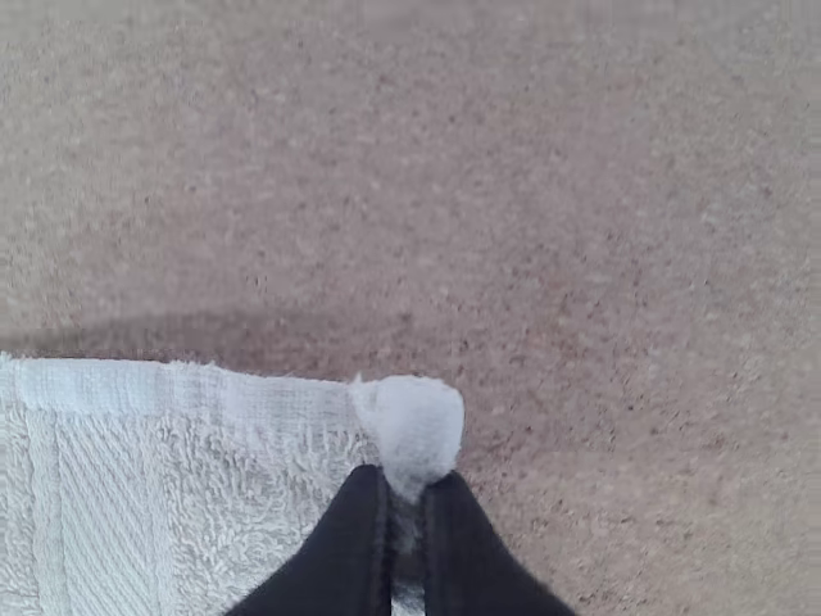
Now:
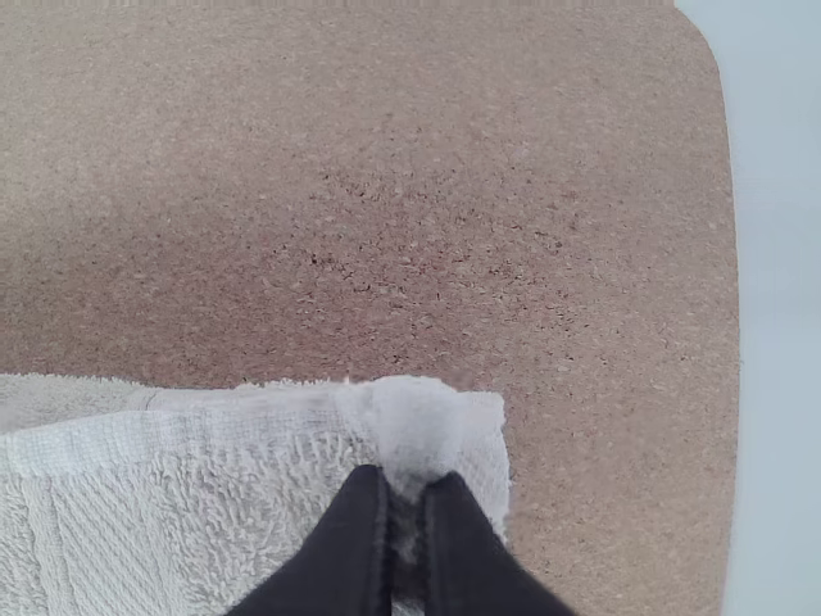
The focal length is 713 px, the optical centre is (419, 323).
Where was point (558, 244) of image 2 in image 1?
[691, 529]
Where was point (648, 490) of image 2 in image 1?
out of view
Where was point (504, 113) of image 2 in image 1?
[618, 286]
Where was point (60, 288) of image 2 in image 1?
out of view
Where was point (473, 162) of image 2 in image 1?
[564, 401]
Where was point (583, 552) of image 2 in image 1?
out of view
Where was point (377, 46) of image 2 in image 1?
[368, 144]
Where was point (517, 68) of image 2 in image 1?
[638, 177]
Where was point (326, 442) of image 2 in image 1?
moved
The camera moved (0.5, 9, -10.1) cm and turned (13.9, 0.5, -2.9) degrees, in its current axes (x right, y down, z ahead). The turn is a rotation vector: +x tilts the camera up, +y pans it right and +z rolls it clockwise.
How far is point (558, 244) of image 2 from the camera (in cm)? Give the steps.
In image 1: (691, 529)
Lens distortion: too large to triangulate
Estimated depth ≈ 20.3 cm
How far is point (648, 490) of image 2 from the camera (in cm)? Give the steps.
In image 1: out of view, so can't triangulate
Estimated depth ≈ 18.7 cm
